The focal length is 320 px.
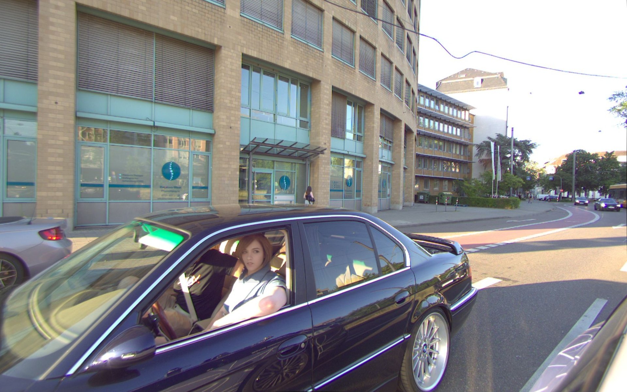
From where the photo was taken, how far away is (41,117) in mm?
9547

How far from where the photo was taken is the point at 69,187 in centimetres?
997

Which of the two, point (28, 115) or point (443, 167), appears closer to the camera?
point (28, 115)

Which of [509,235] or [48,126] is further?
[509,235]

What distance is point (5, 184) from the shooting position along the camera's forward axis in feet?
32.0

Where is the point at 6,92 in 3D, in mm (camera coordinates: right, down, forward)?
(-9054, -2870, 9697)

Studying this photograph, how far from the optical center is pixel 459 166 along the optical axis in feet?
186

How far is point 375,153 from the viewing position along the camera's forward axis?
2089 cm

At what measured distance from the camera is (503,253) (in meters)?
8.33

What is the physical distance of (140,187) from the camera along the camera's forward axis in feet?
38.7

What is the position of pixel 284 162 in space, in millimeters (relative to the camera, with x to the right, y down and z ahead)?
(-1201, -1389, 15934)

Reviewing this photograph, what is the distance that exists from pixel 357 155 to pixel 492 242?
37.0 feet

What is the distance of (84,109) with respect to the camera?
10754mm

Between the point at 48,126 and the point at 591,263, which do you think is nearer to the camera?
the point at 591,263

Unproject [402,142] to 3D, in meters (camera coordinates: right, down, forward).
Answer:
(7.25, -3.72, 25.29)

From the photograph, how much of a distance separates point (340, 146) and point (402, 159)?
27.1 feet

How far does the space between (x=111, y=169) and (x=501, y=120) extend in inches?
2567

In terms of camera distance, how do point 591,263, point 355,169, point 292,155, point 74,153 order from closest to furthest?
point 591,263, point 74,153, point 292,155, point 355,169

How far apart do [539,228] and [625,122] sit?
53.5 m

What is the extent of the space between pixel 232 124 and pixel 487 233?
36.6ft

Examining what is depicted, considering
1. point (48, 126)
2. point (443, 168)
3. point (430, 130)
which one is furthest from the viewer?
point (443, 168)

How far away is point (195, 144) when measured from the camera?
51.1ft

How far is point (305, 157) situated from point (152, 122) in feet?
23.7
